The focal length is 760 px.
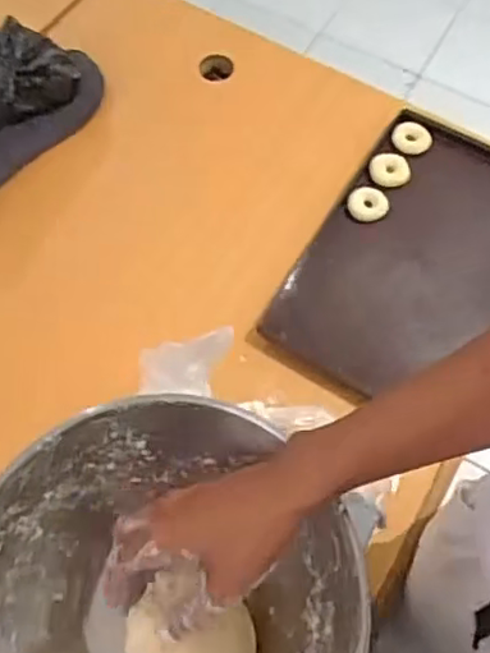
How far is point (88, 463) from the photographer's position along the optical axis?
0.578 meters

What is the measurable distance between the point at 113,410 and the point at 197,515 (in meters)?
0.115

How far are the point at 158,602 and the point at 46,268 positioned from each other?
0.473 metres

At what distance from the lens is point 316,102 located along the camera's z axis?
38.79 inches

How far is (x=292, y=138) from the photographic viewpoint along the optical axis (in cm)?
99.6

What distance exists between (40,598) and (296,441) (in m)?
0.231

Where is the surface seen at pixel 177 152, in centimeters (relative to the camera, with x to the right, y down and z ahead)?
(-8.8, -22.6, 96.6)

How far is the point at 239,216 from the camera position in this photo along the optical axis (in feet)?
3.232

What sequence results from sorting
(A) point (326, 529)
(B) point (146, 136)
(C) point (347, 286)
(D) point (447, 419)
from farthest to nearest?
1. (B) point (146, 136)
2. (C) point (347, 286)
3. (A) point (326, 529)
4. (D) point (447, 419)

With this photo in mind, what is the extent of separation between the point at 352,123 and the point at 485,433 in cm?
63.8

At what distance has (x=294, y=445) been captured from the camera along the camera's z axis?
0.482 metres

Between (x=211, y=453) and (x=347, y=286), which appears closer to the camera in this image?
(x=211, y=453)

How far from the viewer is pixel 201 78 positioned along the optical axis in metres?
0.972

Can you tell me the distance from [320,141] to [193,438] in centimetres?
55.6

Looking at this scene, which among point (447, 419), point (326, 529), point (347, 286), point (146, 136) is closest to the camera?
point (447, 419)

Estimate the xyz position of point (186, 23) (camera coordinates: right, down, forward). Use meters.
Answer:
(-0.078, -0.404, 0.977)

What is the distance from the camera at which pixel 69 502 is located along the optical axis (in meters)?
0.582

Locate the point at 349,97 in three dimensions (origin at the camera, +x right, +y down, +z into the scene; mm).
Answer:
(141, -308, 988)

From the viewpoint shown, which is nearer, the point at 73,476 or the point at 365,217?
the point at 73,476

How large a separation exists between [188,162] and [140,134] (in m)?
0.071

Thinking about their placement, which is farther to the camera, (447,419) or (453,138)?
(453,138)

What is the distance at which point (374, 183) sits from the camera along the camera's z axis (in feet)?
2.976

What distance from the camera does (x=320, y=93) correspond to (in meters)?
0.981
